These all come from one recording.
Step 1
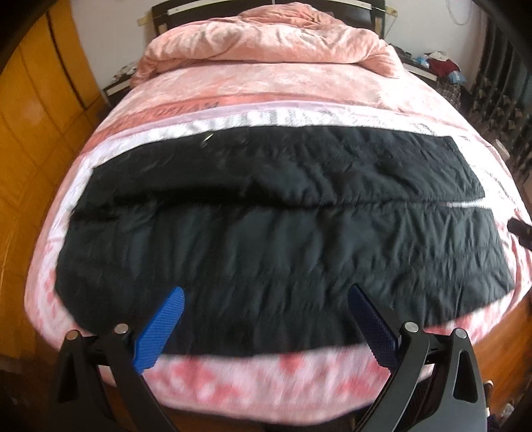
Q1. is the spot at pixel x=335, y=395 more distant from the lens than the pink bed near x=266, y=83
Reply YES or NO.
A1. NO

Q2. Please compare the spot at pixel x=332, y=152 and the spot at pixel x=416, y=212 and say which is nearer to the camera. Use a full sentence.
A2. In the depth comparison of the spot at pixel x=332, y=152 and the spot at pixel x=416, y=212, the closer one is the spot at pixel x=416, y=212.

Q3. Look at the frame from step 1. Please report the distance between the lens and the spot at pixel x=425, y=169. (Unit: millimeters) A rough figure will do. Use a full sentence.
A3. The camera sees the spot at pixel x=425, y=169 at a depth of 308 mm.

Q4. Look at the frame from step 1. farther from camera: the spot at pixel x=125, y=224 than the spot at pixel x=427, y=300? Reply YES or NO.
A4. YES

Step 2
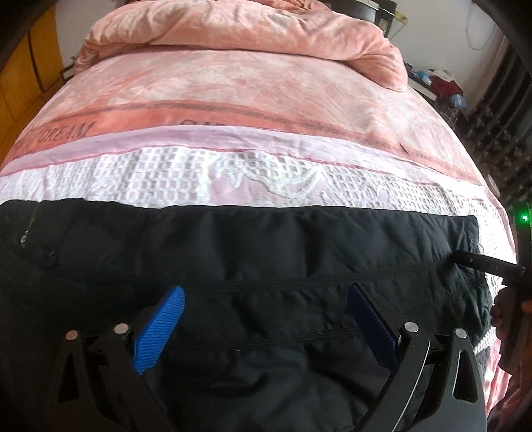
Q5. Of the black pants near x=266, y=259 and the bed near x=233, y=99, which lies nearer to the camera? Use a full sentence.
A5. From the camera's viewpoint, the closer of the black pants near x=266, y=259 and the bed near x=233, y=99 is the black pants.

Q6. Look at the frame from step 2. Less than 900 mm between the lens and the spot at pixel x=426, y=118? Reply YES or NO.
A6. YES

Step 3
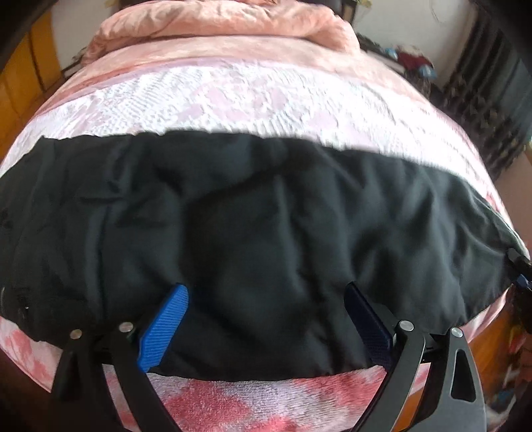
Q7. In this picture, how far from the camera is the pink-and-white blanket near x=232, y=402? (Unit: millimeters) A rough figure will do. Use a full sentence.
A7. From the look of it, the pink-and-white blanket near x=232, y=402 is 95 mm from the camera.

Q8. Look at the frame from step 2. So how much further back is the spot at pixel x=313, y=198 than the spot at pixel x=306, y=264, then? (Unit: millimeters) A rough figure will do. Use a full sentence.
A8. The camera's distance to the spot at pixel x=313, y=198 is greater than its distance to the spot at pixel x=306, y=264 by 47 mm.

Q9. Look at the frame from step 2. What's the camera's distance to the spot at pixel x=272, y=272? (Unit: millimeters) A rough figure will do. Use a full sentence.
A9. The spot at pixel x=272, y=272 has a depth from the camera of 156 mm.

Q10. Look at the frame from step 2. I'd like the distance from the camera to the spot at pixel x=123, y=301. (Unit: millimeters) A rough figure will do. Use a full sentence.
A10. The distance from the camera to the spot at pixel x=123, y=301 is 121 mm.

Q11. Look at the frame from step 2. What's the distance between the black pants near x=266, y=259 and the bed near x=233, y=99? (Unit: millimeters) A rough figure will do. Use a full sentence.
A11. The direct distance between the black pants near x=266, y=259 and the bed near x=233, y=99 works out to 268 mm.

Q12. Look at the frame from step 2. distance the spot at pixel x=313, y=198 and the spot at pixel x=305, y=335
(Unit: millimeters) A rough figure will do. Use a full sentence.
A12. The vector from the spot at pixel x=313, y=198 to the spot at pixel x=305, y=335 has a length of 133 mm.

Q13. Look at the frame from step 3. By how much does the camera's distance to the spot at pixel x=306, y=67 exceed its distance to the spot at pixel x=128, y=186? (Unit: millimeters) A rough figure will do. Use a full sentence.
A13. From the camera, the spot at pixel x=306, y=67 is more distant than the spot at pixel x=128, y=186 by 225 mm.

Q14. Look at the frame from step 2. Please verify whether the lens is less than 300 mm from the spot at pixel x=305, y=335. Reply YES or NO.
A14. YES

